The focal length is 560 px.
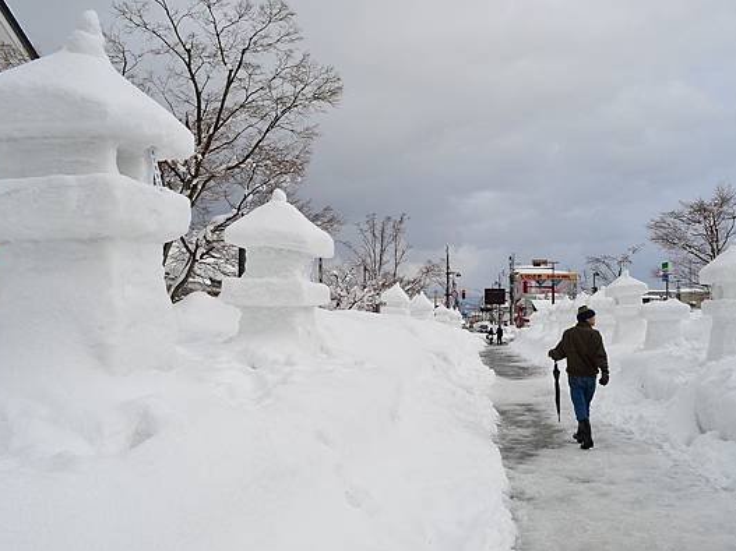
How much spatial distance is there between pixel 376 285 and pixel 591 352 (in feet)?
85.4

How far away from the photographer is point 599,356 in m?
6.96

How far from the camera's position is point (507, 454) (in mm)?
6411

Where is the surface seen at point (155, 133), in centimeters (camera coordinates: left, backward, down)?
(149, -395, -100)

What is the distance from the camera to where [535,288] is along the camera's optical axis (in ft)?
259

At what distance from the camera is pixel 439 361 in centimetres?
1199

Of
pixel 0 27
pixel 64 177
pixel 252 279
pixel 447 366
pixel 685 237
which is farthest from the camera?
pixel 685 237

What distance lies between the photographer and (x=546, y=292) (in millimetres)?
77302

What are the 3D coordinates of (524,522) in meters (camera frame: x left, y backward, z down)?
(-1.21, -4.29, 1.92)

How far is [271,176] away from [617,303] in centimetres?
1041

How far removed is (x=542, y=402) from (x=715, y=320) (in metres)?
3.20

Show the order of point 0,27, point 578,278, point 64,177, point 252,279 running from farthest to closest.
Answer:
point 578,278 > point 0,27 > point 252,279 > point 64,177

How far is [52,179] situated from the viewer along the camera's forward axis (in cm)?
366

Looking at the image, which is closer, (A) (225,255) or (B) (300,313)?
(B) (300,313)

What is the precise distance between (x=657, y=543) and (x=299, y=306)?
14.8 feet

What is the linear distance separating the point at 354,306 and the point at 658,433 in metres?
23.5

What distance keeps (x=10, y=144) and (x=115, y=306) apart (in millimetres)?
1365

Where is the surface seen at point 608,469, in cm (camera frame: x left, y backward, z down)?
(-249, -569, 201)

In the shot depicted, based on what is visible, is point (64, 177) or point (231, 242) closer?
point (64, 177)

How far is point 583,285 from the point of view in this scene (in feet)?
238

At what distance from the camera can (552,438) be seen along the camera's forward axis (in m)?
7.20

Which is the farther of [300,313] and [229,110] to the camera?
[229,110]

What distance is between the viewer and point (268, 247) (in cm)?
709
